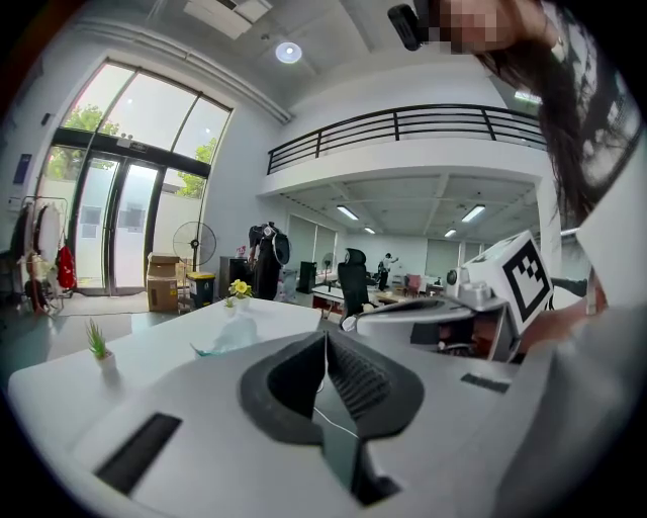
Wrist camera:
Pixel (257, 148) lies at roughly 3.1 meters from the camera.
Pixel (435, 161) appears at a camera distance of 1.5 meters.
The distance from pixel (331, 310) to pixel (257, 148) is 4.1 meters.
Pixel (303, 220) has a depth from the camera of 5.0 meters.
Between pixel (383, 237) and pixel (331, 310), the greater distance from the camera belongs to pixel (383, 237).
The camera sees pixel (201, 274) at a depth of 2.1 meters.
